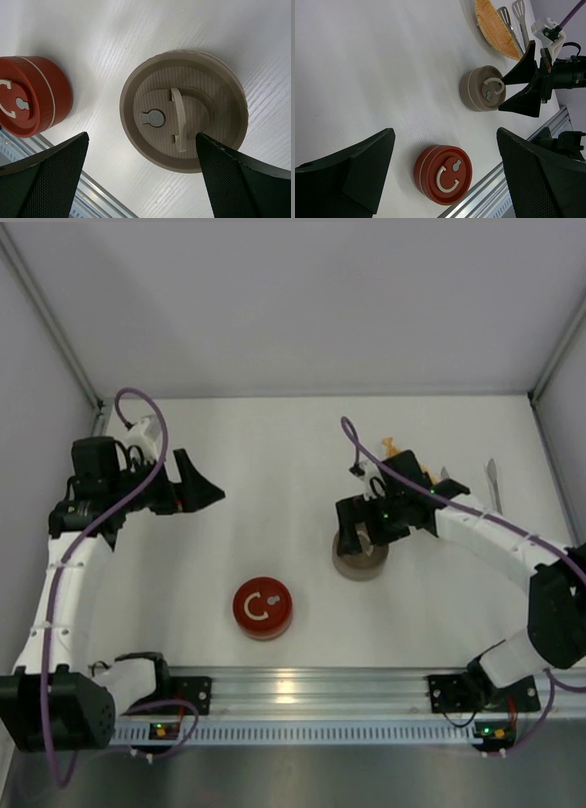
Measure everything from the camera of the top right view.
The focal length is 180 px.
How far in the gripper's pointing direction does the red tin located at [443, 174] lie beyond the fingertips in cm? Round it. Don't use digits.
four centimetres
